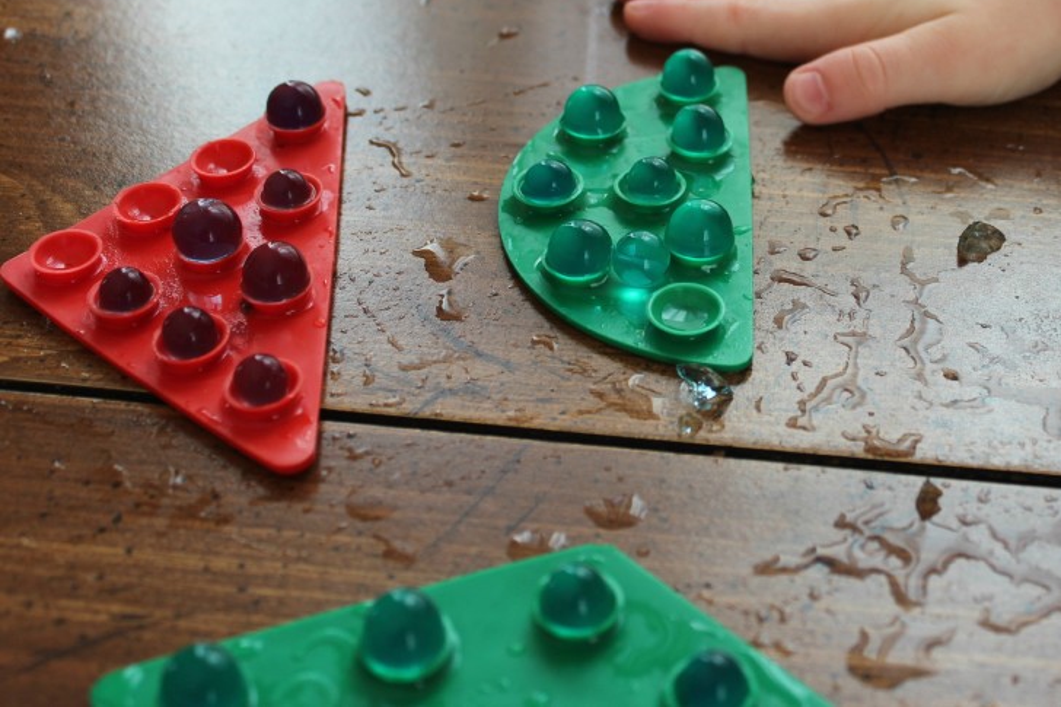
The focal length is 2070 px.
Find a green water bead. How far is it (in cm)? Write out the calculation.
Pixel: (405, 637)
Opposite edges: (398, 682), (411, 589)
Size in pixels = sqrt((411 - 398)^2 + (682 - 589)^2) = 94 px
Actual size: about 1.3 cm
Distance = focal length * actual size / size in pixels = 2070 * 1.3 / 94 = 28.6 cm
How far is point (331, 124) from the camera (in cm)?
37.2
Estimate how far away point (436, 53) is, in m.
0.396
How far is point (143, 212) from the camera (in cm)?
34.8
